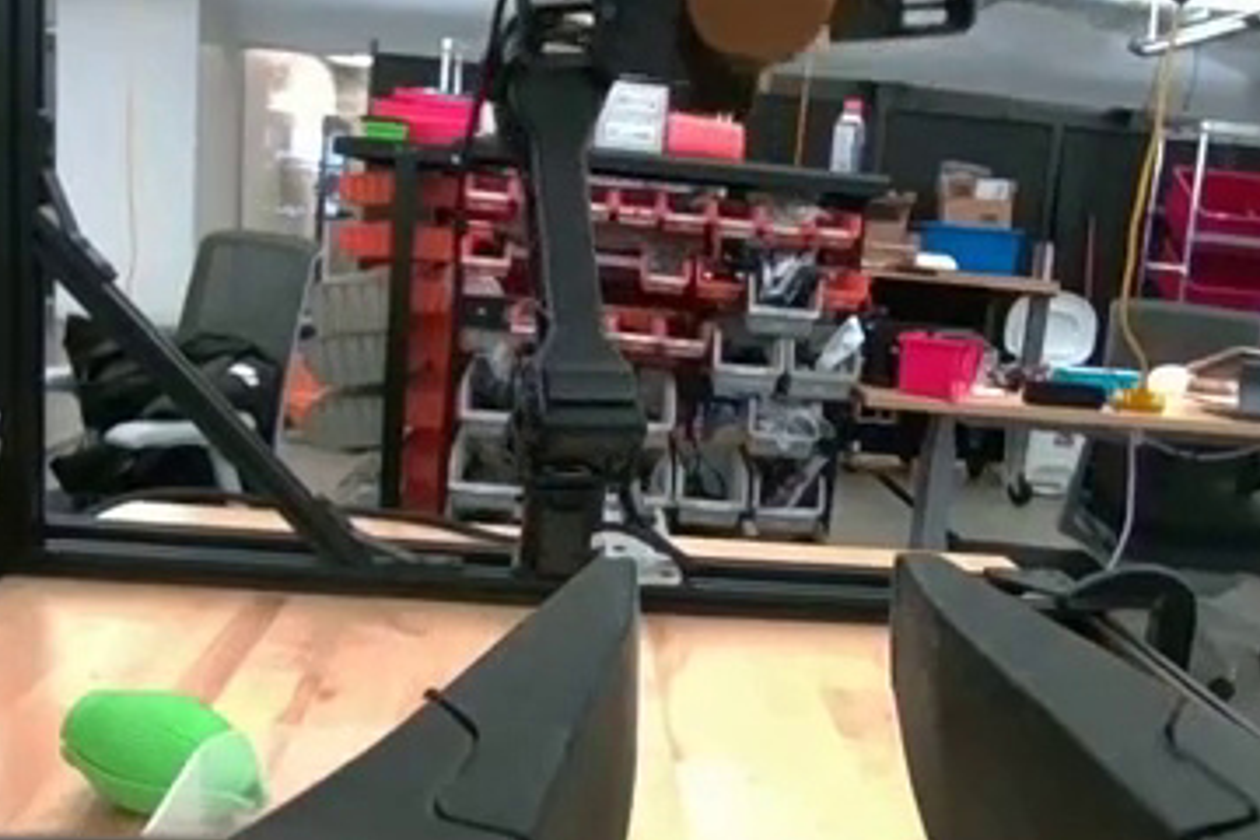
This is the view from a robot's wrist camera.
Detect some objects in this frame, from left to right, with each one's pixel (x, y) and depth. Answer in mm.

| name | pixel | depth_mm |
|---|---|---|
| black bag | [110, 386] | 2086 |
| green oval object | [131, 747] | 456 |
| red storage bin | [932, 365] | 2391 |

